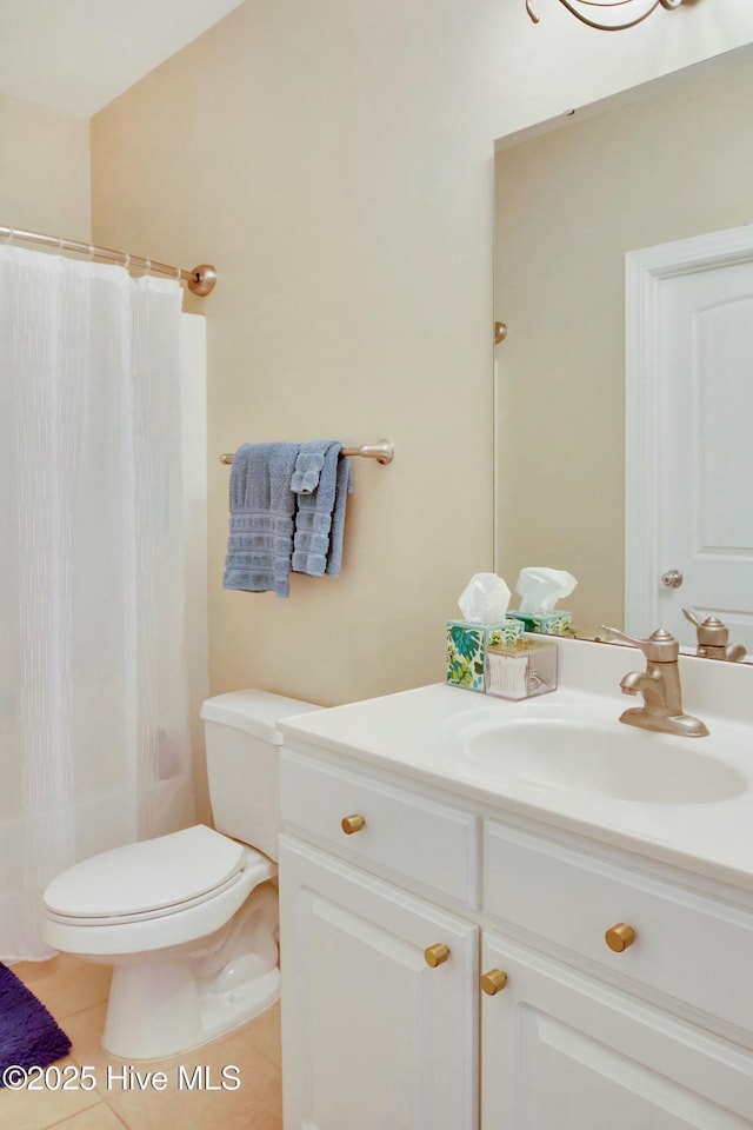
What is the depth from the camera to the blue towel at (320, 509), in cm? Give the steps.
Edge pixels: (320, 441), (320, 577)
Real size across the view: about 31.5 cm
Size in pixels = 577 - 441 = 136 px
Focal length: about 800 px
Distance = focal length * real size / size in pixels = 800 * 31.5 / 136 = 185.3 cm
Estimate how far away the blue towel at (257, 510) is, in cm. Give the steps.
Edge pixels: (266, 443), (255, 593)
Real size across the view: about 37.5 cm
Size in pixels = sqrt((266 - 255)^2 + (593 - 443)^2) = 150 px
Distance = focal length * real size / size in pixels = 800 * 37.5 / 150 = 200.0 cm
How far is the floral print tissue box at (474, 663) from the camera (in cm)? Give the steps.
Edge pixels: (446, 633), (523, 633)
Real size across the view: about 14.3 cm
Size in pixels = 523 - 446 = 77 px
Distance = focal length * real size / size in pixels = 800 * 14.3 / 77 = 148.6 cm
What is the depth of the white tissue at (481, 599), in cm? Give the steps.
Edge pixels: (484, 572), (485, 626)
Real size across the view: about 10.2 cm
Size in pixels = sqrt((485 - 484)^2 + (626 - 572)^2) = 54 px
Distance = focal length * real size / size in pixels = 800 * 10.2 / 54 = 151.1 cm
